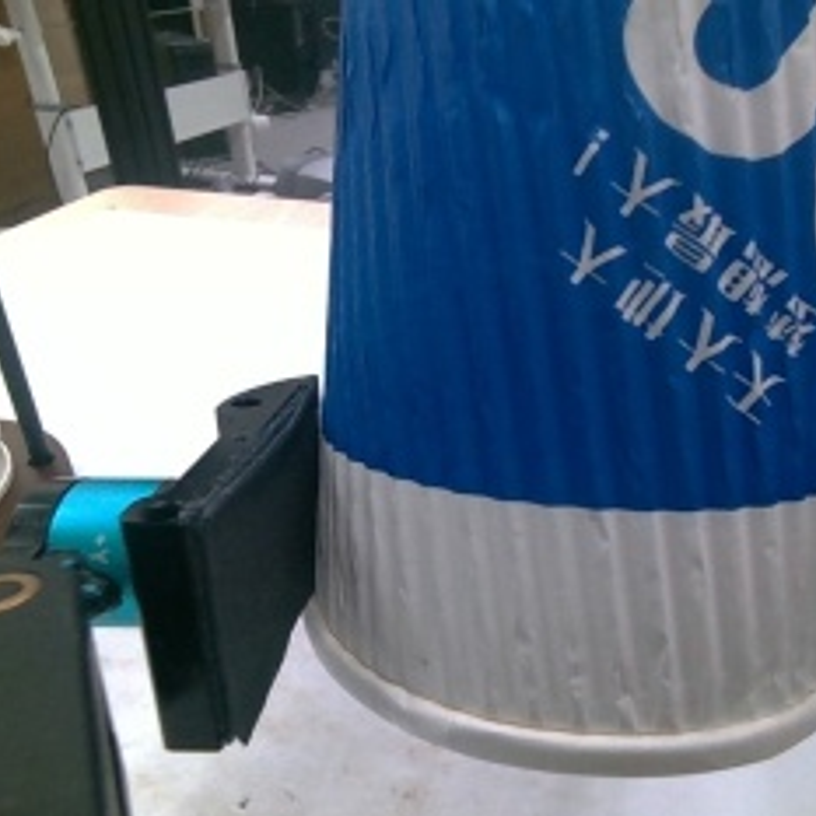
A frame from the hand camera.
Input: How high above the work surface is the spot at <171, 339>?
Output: 0mm
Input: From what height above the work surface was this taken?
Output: 176mm
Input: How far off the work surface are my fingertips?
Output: 108mm
